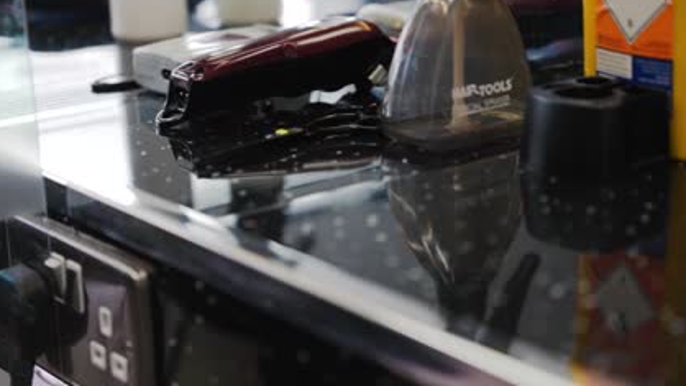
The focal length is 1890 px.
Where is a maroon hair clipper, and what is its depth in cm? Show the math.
Location: (278, 69)
Opposite edges: (166, 99), (391, 40)
Span in pixels = √((391 - 166)² + (99 - 40)²) = 233 px
Actual span ≈ 15.5 cm
Depth = focal length · actual span / span in pixels = 1890 · 15.5 / 233 = 125.7 cm
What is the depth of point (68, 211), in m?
1.157
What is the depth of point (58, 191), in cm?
116.2
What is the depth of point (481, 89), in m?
1.183
